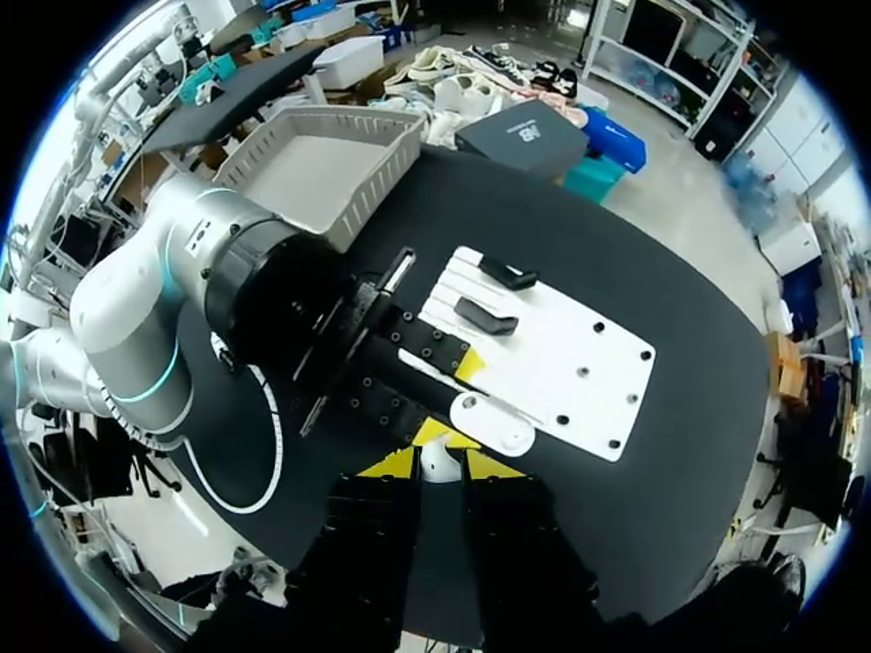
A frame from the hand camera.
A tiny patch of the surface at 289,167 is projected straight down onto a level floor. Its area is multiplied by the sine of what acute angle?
90 deg

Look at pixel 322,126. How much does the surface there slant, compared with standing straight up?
7 deg

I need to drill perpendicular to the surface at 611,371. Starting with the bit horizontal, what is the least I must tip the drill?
89 deg

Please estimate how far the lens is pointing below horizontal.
75 deg

